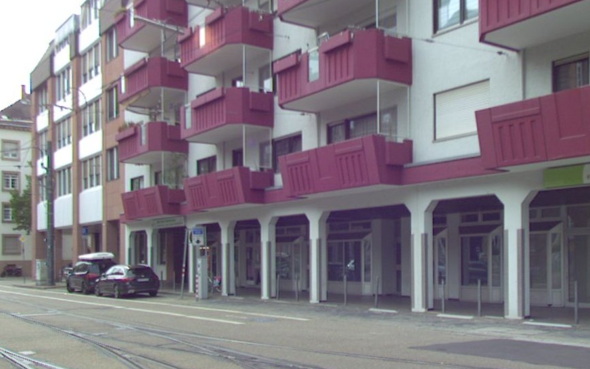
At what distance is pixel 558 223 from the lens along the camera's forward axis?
62.7 feet

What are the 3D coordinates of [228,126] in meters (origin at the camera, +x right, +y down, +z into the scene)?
(-2.34, -1.97, 24.57)

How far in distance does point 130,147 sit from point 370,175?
56.1 feet

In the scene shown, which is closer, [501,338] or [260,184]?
[501,338]

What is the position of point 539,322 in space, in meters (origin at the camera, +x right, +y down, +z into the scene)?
(5.49, 2.99, 14.60)

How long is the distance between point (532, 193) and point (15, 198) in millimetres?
59969

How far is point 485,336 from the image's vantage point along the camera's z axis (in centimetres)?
1344

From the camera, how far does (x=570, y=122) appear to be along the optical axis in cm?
1305

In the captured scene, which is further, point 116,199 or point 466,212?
point 116,199

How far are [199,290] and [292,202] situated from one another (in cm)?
602

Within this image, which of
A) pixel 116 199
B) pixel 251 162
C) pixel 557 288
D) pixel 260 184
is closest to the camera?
pixel 557 288

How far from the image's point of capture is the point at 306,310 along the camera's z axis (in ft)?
69.1

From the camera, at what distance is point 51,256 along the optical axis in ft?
144

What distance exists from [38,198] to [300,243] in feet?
103

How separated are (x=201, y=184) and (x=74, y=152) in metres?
22.1

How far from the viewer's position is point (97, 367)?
10206mm

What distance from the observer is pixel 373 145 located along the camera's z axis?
1793 cm

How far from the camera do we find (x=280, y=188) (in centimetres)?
2335

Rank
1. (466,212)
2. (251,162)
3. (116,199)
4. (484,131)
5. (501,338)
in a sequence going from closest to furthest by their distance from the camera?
(501,338), (484,131), (466,212), (251,162), (116,199)

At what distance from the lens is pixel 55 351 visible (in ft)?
40.1

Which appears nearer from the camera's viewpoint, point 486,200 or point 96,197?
point 486,200

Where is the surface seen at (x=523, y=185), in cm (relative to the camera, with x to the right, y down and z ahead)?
(533, 1, 1550)

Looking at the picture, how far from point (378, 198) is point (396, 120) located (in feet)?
7.61
